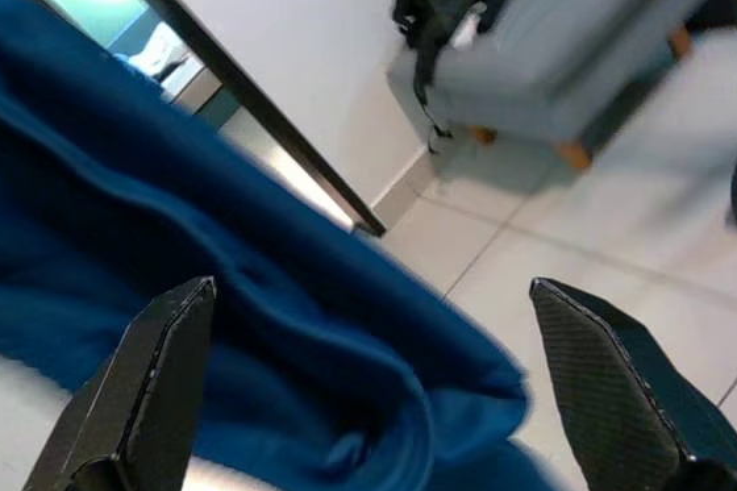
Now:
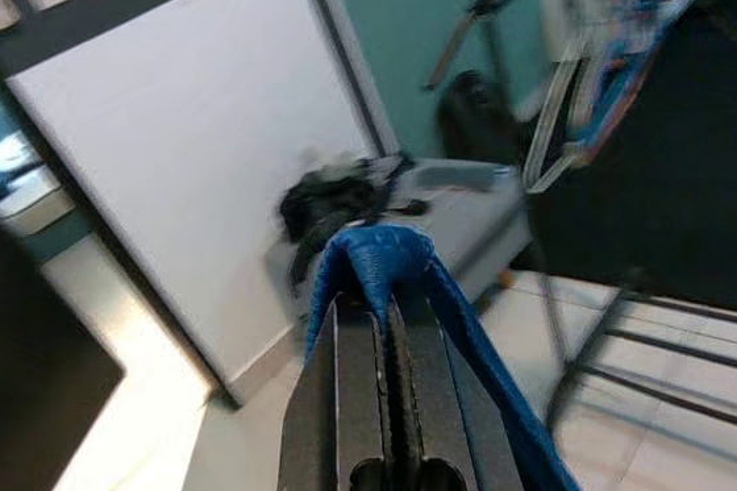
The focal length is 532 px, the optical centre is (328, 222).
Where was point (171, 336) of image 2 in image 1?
[307, 164]
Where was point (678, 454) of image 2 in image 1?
out of view
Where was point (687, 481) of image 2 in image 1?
out of view
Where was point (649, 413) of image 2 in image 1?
out of view
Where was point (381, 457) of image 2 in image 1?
on the gripper
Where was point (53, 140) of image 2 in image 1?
out of view
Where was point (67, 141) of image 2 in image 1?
out of view
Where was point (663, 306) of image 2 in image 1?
out of view
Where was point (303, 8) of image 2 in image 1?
out of view
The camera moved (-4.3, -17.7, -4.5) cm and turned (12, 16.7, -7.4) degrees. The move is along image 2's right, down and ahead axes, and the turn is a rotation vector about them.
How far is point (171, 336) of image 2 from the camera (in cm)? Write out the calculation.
Same point in image 1: (307, 164)
Lens distortion: small
Corrected for the turn = (307, 164) rotated by (-12, -16.7, 7.4) degrees = (146, 263)
Shift in y = 263 - 336 = -73 px
Pixels from centre = 263 - 222 = 41 px
Depth = (focal length × move down - pixels from centre × move ahead) / shift = (532 × (-17.7) - 41 × (-4.5)) / (-73) = (-9416.4 - (-184.5)) / (-73) = -9231.9 / (-73) = 126.5 cm
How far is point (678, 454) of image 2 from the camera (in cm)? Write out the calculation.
Same point in image 1: out of view, so can't triangulate
Estimated depth ≈ 88.9 cm
